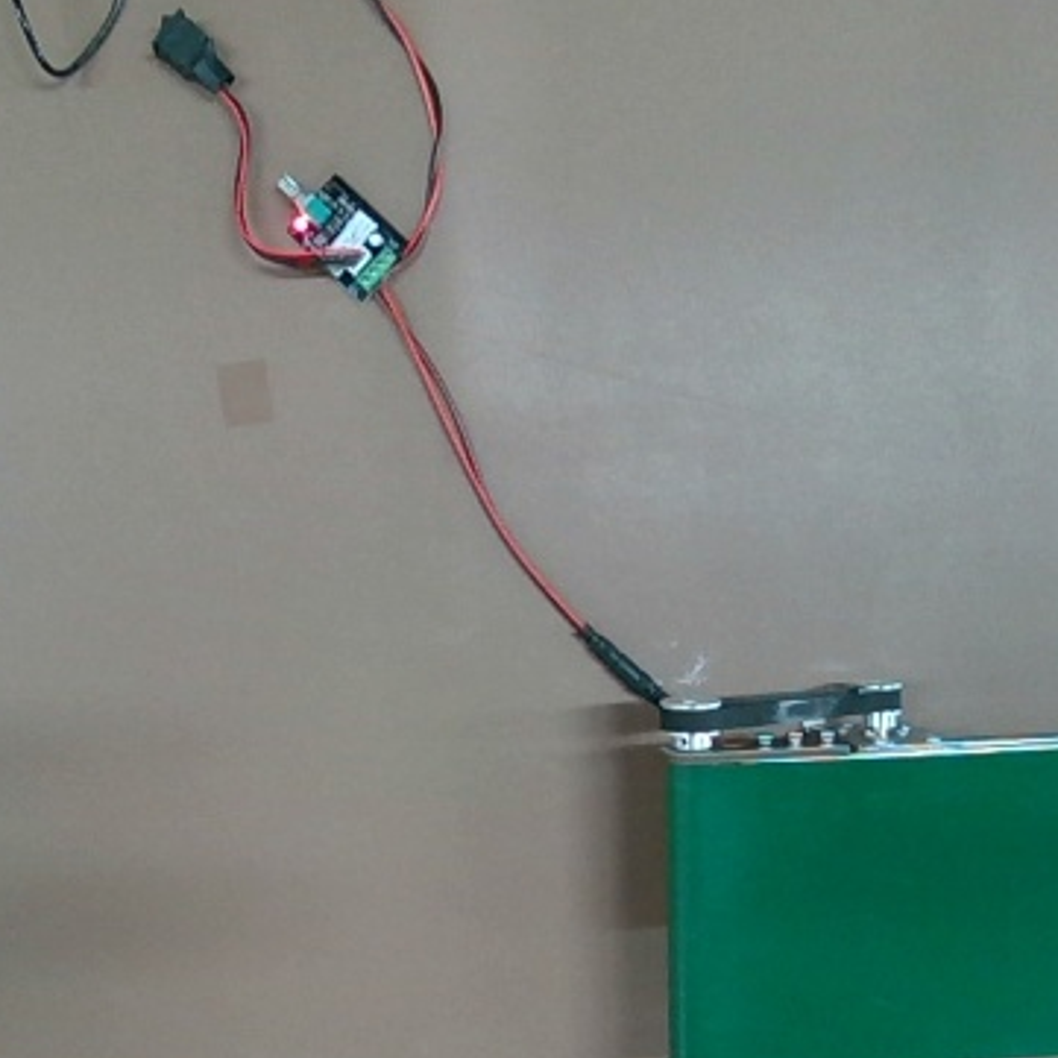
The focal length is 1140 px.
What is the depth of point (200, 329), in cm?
54.0
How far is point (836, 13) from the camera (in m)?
0.53
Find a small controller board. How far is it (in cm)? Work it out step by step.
Pixel: (338, 221)
Endpoints: (290, 177), (388, 275)
Size in pixels = sqrt((388 - 290)^2 + (275 - 177)^2) = 139 px
Physical size ≈ 6.5 cm
Depth = focal length * physical size / size in pixels = 1140 * 6.5 / 139 = 53.3 cm
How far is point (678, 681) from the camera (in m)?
0.57
